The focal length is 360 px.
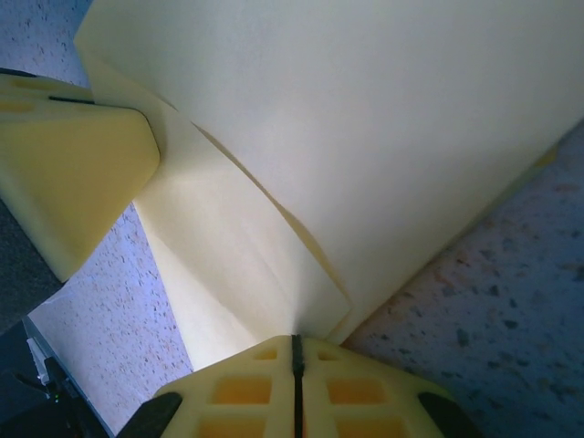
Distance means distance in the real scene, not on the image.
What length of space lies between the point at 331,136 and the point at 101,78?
0.308 ft

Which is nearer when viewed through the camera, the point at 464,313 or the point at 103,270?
the point at 464,313

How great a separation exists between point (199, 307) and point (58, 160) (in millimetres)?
73

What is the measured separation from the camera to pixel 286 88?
0.076 metres

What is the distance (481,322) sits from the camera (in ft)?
0.198

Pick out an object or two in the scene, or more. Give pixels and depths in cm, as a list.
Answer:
- paper (364, 119): 6.5 cm

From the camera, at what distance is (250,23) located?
0.076 meters

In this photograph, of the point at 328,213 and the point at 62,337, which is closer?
the point at 328,213

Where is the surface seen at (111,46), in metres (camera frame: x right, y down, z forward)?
(-0.058, -0.056, 0.112)

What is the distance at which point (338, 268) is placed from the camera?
0.080 metres

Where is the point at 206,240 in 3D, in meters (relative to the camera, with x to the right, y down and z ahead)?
(-0.027, 0.005, 0.110)

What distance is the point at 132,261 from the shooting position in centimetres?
16.8

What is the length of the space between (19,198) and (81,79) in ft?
0.381

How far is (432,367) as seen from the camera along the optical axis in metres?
0.069

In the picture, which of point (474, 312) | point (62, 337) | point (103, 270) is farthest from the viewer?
point (62, 337)

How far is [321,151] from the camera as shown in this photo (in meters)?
0.074

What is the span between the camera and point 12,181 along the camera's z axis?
0.204 ft

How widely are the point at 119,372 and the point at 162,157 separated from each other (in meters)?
0.199
